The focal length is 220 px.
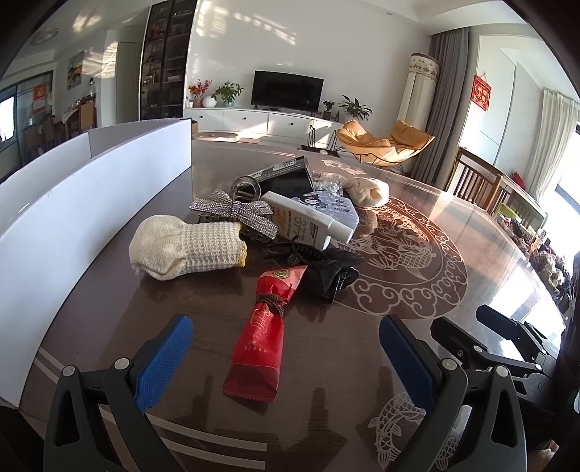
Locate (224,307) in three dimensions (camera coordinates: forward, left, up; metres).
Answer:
(0.171, 0.047, -0.044)

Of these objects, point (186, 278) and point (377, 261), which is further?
point (377, 261)

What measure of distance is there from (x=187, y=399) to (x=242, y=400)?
0.04m

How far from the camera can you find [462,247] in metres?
0.32

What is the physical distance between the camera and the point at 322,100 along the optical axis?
7.561 feet

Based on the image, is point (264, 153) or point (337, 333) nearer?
point (337, 333)

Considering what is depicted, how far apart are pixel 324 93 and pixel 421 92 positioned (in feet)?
4.01

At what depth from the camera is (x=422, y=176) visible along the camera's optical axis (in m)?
2.29

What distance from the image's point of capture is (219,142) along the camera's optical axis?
546 mm

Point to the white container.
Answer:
(90,203)

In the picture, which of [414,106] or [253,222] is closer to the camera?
[253,222]

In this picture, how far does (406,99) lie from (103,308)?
10.348ft

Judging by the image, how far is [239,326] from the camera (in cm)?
16.0

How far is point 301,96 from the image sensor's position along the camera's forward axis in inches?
89.35

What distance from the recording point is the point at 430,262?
0.857ft

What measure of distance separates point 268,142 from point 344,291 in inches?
104.50

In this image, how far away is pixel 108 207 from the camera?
0.19 metres

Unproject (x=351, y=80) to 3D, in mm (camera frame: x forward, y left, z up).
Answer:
(2083, -843, 2139)
